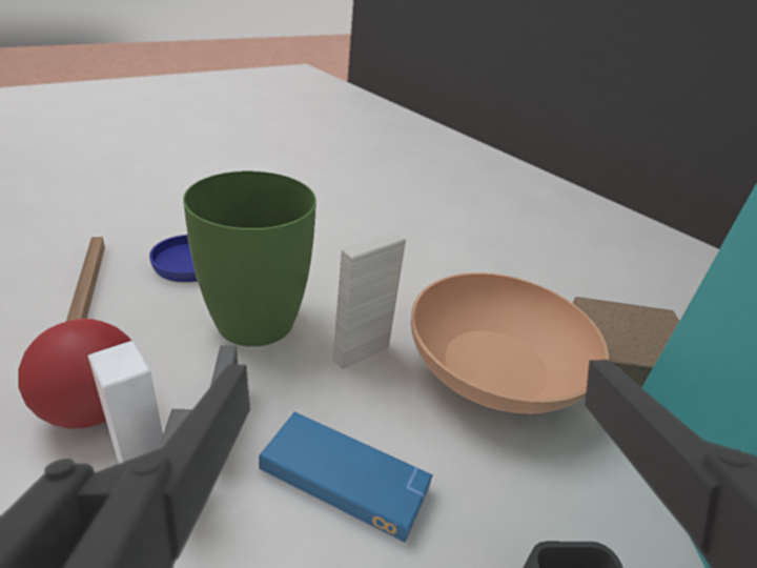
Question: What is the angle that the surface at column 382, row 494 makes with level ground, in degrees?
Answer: 0°

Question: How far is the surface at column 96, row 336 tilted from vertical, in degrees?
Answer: 67°

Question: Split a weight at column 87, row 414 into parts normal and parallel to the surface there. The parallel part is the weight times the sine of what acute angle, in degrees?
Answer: 83°

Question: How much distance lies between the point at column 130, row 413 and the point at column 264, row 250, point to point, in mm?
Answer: 108 mm

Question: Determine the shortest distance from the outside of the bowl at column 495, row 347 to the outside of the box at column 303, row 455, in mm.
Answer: 49 mm

